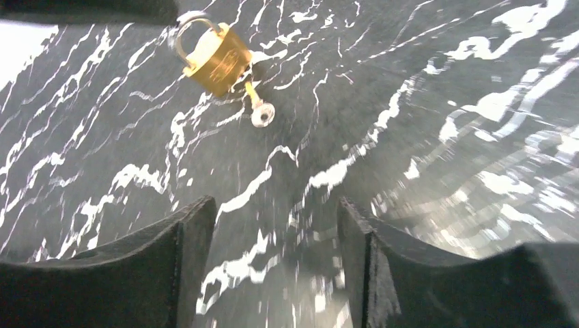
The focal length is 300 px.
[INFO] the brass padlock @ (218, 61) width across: 5 cm.
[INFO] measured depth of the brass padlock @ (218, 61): 23 cm.
